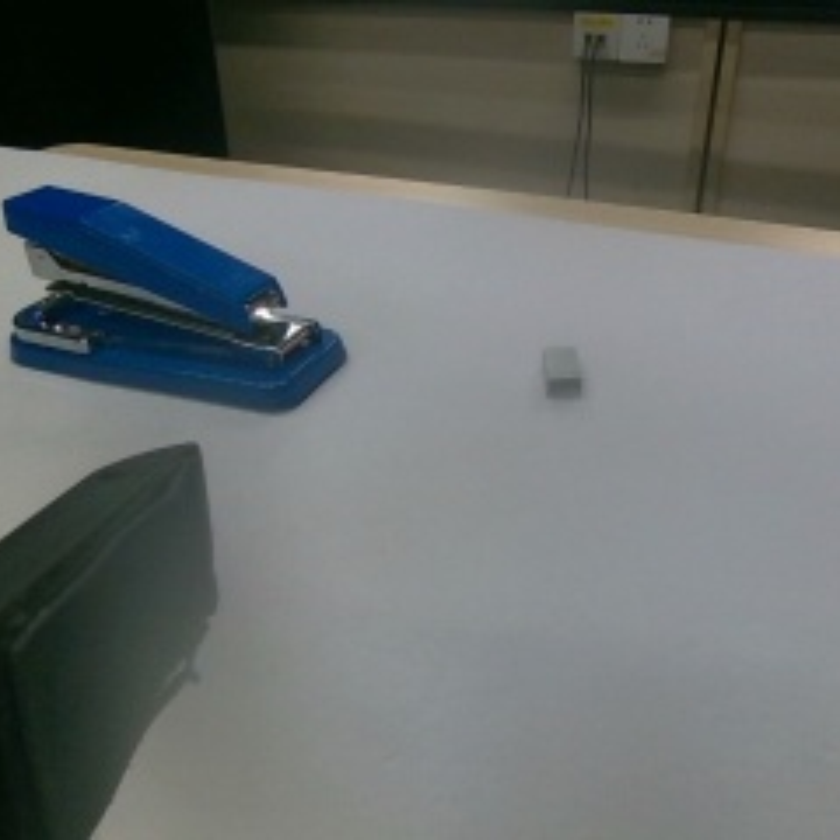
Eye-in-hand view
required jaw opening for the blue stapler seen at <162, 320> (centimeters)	5.9
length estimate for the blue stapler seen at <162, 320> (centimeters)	12.6
